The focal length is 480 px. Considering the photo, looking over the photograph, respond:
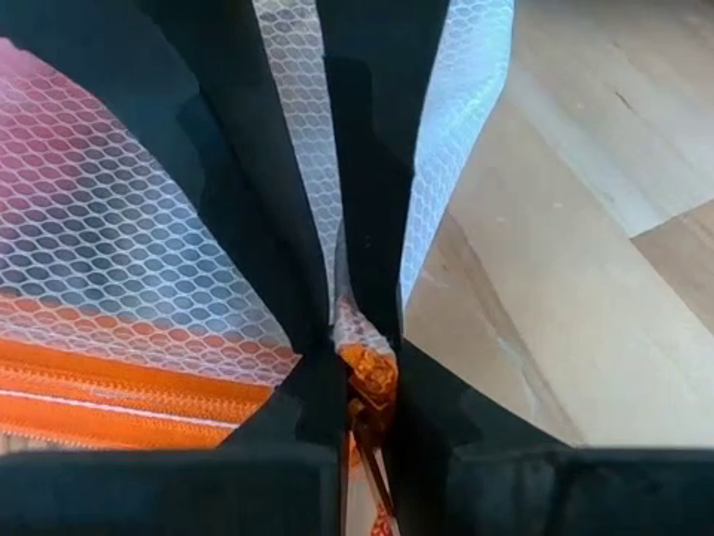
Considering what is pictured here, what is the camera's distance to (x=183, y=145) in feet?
0.22

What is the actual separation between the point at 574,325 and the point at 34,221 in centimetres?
14.6

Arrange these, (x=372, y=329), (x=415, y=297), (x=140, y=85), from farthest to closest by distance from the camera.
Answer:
(x=415, y=297) → (x=372, y=329) → (x=140, y=85)

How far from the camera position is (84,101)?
0.454 feet

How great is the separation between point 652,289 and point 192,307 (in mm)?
118

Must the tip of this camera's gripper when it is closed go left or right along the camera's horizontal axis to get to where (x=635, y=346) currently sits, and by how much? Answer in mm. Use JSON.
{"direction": "right", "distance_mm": 66}

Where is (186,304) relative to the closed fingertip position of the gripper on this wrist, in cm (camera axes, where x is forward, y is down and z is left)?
(1.4, -0.9, 4.6)

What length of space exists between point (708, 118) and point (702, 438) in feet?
0.31

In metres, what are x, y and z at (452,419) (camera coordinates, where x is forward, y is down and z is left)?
(0.066, 0.020, -0.013)

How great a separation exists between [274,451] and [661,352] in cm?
11.6

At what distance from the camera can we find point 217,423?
0.12 meters

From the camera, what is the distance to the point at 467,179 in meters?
0.15

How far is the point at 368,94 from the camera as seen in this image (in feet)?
0.23

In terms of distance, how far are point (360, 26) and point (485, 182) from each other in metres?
0.09

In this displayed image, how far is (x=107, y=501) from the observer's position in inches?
1.29

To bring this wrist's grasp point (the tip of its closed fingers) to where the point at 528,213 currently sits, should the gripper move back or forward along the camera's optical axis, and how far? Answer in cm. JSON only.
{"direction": "forward", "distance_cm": 3.1}

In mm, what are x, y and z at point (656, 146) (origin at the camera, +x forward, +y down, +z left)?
(147, -35, -87)

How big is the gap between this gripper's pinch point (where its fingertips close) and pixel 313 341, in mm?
20

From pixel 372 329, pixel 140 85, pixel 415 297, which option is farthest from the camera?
pixel 415 297

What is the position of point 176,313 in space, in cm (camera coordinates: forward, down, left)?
(12.2, 1.2, 4.7)

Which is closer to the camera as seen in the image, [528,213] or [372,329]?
[372,329]

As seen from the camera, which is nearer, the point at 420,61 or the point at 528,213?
the point at 420,61

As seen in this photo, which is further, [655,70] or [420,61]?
[655,70]

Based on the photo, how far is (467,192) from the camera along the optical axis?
0.14 meters

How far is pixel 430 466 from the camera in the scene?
65 millimetres

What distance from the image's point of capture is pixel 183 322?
122mm
